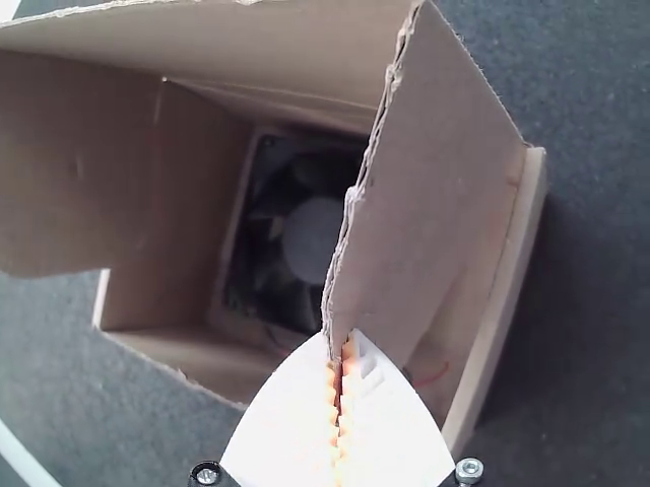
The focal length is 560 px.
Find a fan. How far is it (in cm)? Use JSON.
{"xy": [289, 223], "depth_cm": 28.2}
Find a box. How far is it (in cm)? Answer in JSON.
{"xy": [136, 103], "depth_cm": 22.6}
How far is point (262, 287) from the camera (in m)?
0.289
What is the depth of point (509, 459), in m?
0.253
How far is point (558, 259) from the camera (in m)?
0.252
